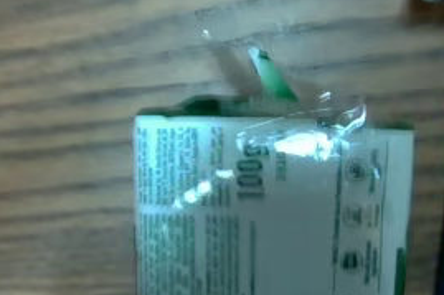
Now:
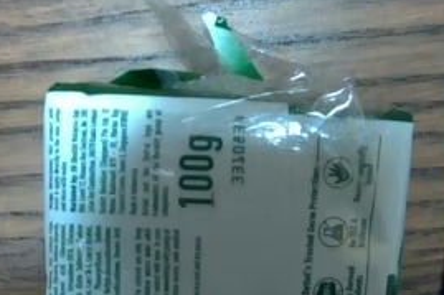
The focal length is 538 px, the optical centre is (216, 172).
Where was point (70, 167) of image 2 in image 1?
[155, 171]
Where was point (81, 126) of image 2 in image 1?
[163, 140]
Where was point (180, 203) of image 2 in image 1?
[238, 196]
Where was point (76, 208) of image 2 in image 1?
[160, 201]
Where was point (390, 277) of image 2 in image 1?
[399, 250]
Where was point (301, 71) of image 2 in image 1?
[327, 91]
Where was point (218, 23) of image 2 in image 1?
[261, 56]
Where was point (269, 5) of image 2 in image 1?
[300, 38]
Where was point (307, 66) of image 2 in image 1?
[332, 87]
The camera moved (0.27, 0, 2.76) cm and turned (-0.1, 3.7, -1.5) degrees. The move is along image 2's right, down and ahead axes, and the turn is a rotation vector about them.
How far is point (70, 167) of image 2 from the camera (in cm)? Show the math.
Same point in image 1: (155, 171)
Lens distortion: small
Corrected for the turn = (155, 171) rotated by (0.1, -3.7, 1.5) degrees = (120, 168)
Disparity in x = 120 - 70 = 50 px
Pixels from centre = 120 - 216 = -96 px
Depth = (focal length * move right - pixels from centre * move ahead) / disparity = (538 * 0.27 - (-96) * 2.76) / 50 = (145.26 - (-264.96)) / 50 = 410.22 / 50 = 8.2 cm
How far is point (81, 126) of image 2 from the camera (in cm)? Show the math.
Same point in image 1: (163, 140)
Lens distortion: small
Corrected for the turn = (163, 140) rotated by (0.1, -3.7, 1.5) degrees = (129, 137)
Disparity in x = 129 - 81 = 48 px
Pixels from centre = 129 - 216 = -87 px
Depth = (focal length * move right - pixels from centre * move ahead) / disparity = (538 * 0.27 - (-87) * 2.76) / 48 = (145.26 - (-240.12)) / 48 = 385.38 / 48 = 8.0 cm
